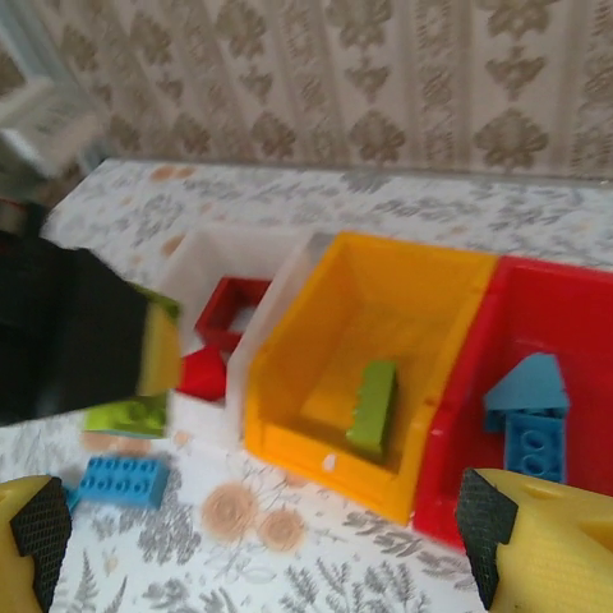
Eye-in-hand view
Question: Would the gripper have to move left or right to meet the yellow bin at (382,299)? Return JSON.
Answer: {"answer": "right"}

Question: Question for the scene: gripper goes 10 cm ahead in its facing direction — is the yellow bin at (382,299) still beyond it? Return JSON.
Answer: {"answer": true}

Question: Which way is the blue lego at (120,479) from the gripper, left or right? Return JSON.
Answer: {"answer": "left"}

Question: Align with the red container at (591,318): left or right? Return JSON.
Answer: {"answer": "right"}

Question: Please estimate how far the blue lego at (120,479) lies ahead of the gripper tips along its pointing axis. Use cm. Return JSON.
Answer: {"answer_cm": 21.6}

